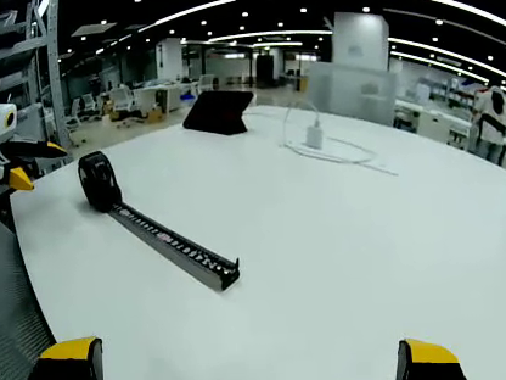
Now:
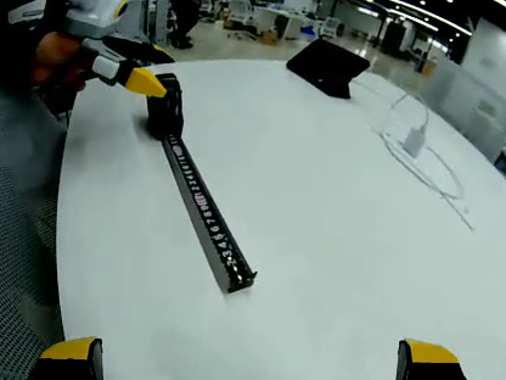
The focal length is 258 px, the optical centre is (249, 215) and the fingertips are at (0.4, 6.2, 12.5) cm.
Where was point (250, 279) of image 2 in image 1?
[235, 270]
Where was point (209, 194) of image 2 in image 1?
[169, 230]
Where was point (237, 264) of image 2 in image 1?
[219, 264]
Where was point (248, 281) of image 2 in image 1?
[235, 273]
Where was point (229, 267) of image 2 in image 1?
[213, 269]
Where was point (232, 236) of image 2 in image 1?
[204, 248]
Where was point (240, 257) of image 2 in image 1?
[218, 258]
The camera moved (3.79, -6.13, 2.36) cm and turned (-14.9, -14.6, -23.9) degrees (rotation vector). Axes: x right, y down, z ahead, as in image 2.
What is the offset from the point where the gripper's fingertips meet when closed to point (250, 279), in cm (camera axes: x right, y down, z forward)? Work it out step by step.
In image 1: (235, 270)
Lens distortion: small
Corrected for the turn = (235, 270) rotated by (14.9, 14.6, 23.9) degrees = (292, 207)
Shift in y = 207 - 279 = -72 px
Pixels from centre = 207 - 215 = -8 px
Depth = (focal length * move down - pixels from centre * move ahead) / shift = (258 * (-6.13) - (-8) * 2.36) / (-72) = (-1581.54 - (-18.88)) / (-72) = -1562.66 / (-72) = 21.7 cm
Right of the camera = (x - centre x) * depth / focal length = (250 - 249) * 21.7 / 258 = 0.1 cm
Down from the camera = (y - centre y) * depth / focal length = (279 - 215) * 21.7 / 258 = 5.4 cm
Offset = (right, down, depth) - fingertips = (0.1, 5.4, 21.7) - (0.4, 6.2, 12.5) = (-0.3, -0.8, 9.2) cm
Between the fingers? no
